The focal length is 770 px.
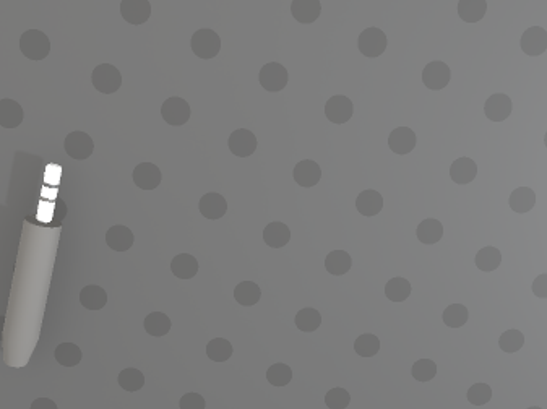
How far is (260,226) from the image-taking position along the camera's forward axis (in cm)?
19.2

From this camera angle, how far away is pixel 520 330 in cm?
20.0

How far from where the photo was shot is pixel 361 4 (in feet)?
0.586

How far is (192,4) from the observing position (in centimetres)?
17.8

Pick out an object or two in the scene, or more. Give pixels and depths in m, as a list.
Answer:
- plug [33,275]: 0.185 m

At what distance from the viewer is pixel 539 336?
20.0 cm

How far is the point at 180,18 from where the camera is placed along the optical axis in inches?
7.06

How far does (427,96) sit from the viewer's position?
184mm
